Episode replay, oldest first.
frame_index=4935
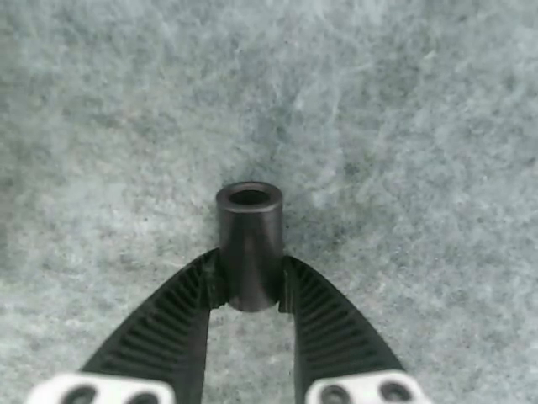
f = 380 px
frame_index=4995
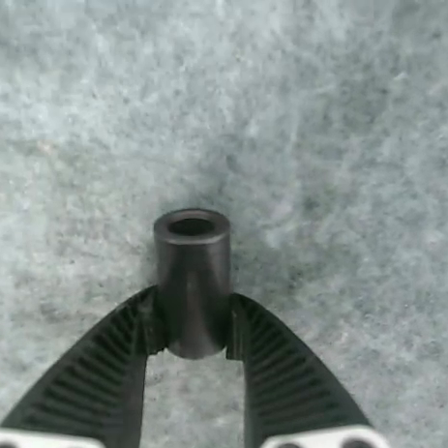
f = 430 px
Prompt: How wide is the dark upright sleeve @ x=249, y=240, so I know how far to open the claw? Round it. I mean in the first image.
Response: 0.02 meters

